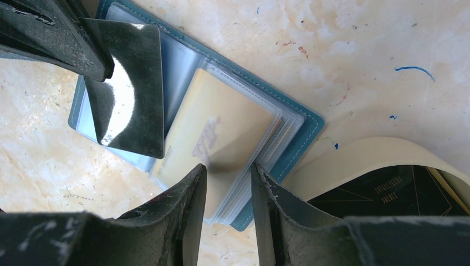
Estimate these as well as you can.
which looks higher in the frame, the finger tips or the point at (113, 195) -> The finger tips
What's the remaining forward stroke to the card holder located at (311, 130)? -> 0.7in
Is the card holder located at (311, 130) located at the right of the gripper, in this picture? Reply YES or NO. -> YES
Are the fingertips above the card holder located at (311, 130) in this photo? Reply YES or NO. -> NO
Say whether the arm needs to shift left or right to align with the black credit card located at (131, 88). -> Left
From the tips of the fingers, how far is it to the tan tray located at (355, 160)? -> 2.8in
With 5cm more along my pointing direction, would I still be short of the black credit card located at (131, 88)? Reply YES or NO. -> NO
